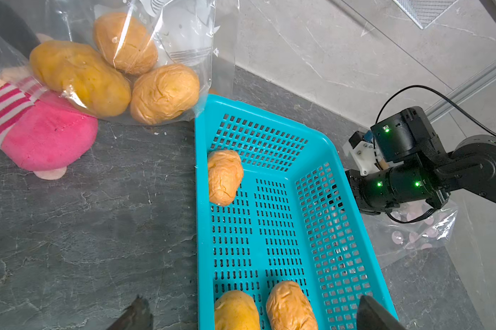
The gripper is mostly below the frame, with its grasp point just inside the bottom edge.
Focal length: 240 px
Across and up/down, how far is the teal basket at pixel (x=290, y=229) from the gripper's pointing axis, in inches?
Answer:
2.4 in to the right, then 7.1 in down
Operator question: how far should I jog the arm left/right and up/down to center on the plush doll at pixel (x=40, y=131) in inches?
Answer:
8.6 in to the left, then 0.7 in up
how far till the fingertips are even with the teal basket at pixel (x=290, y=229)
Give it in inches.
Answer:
10.9 in
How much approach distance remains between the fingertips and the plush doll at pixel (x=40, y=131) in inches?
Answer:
6.9 in
